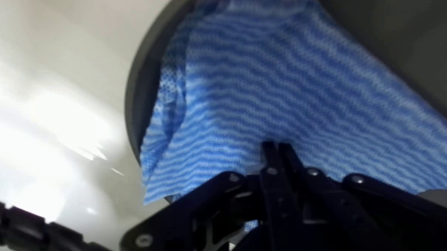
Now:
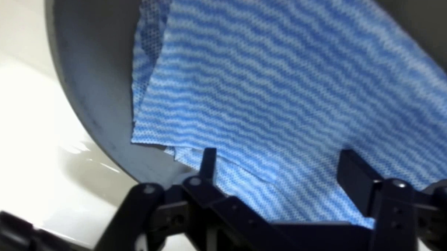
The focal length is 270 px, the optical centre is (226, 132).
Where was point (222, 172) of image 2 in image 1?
hidden
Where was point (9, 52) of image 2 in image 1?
[52, 68]
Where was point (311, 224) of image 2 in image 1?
on the gripper
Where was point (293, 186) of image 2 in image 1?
hidden
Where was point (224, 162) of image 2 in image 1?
hidden
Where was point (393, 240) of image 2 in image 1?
on the gripper
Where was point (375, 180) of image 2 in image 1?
on the gripper
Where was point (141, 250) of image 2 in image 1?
on the gripper
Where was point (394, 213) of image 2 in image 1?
on the gripper
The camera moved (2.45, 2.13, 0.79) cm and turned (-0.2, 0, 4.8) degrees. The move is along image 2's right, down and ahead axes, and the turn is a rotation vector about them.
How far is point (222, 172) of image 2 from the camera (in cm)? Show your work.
In image 1: hidden, so can't triangulate
Depth ≈ 18.1 cm
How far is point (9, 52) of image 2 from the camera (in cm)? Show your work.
In image 1: (52, 68)
Lens distortion: small
Without the rotation = (52, 68) rotated by (0.2, 0, -4.8) degrees = (47, 82)
Disparity in x = 47 − 9 = 38 px
Pixels from centre = 47 − 226 = -179 px
Depth = (focal length × move right − pixels from centre × move ahead) / disparity = (270 × 2.45 − (-179) × 0.79) / 38 = (661.5 − (-141.41)) / 38 = 802.91 / 38 = 21.1 cm
